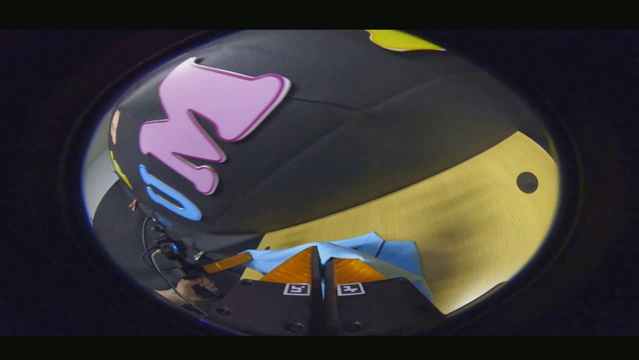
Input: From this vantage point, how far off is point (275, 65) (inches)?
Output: Approximately 6 inches.
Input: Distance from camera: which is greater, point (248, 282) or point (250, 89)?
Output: Point (250, 89).
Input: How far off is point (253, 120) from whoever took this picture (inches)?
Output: Approximately 9 inches.
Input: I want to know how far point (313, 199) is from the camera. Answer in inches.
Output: Approximately 16 inches.
